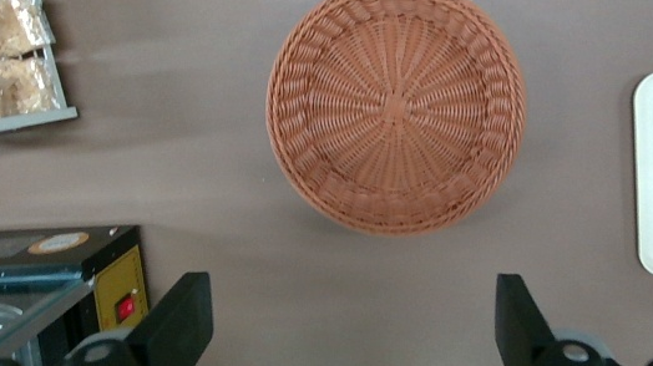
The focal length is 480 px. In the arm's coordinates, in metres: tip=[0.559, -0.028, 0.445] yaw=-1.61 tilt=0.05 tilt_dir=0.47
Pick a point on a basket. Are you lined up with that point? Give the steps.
Basket: pixel (395, 103)
Where the gripper would land: (390, 126)
Offset right in the picture: about 0.006 m
Offset up in the picture: about 0.028 m
Picture right, in the arm's axes = (cos(yaw), sin(yaw)) = (cos(-1.61), sin(-1.61)) = (-0.039, -0.999)
Picture up, in the arm's axes = (-sin(yaw), cos(yaw)) = (0.999, -0.039)
Move = offset right * picture right + offset up * picture up = 0.006 * (-0.039, -0.999) + 0.028 * (0.999, -0.039) = (0.028, -0.007) m
New position = tip + move = (0.559, -0.028) + (0.028, -0.007) = (0.587, -0.035) m
Distance to move = sqrt(0.028^2 + (-0.007)^2) = 0.029 m
Lined up (within 0.02 m)? 0.029 >= 0.02, so no
